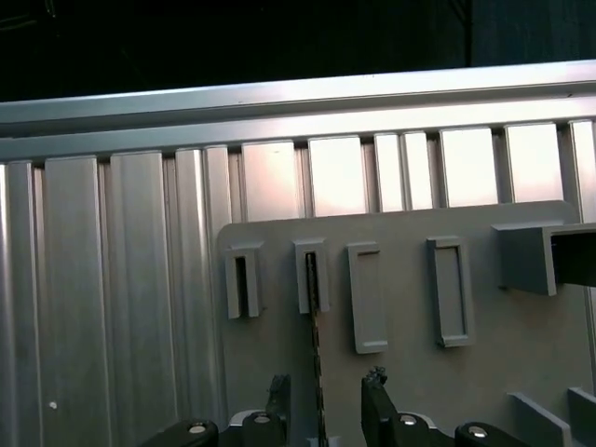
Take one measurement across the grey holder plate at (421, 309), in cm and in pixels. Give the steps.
Physical size ≈ 20.8 cm
Edges: (224, 340), (586, 314)
Size in pixels = sqrt((586 - 224)^2 + (340 - 314)^2) = 363 px
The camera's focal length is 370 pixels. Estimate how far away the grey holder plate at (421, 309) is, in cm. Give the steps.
Distance from the camera = focal length * physical size / size in pixels = 370 * 20.8 / 363 = 21.2 cm
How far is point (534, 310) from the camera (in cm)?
20.9
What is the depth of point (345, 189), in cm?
21.6
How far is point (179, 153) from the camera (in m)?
0.217
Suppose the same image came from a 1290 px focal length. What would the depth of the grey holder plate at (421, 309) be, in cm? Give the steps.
Distance from the camera = focal length * physical size / size in pixels = 1290 * 20.8 / 363 = 73.9 cm
